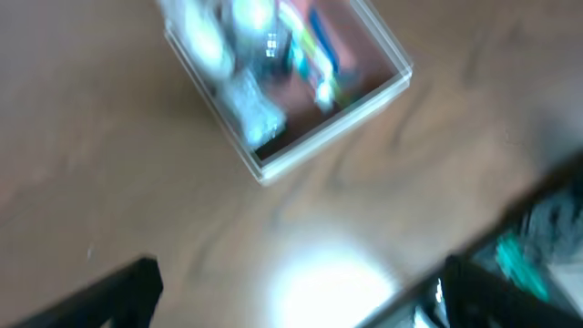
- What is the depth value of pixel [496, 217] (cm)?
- Approximately 38.2 cm.
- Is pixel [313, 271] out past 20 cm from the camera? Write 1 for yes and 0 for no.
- 1
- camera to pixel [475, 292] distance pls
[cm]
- Approximately 7.7 cm.
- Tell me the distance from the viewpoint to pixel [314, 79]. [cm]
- Approximately 38.8 cm.
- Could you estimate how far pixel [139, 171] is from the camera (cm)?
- Approximately 38.6 cm.
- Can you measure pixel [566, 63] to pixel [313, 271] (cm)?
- Approximately 44.8 cm.
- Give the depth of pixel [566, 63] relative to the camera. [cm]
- Approximately 40.7 cm.
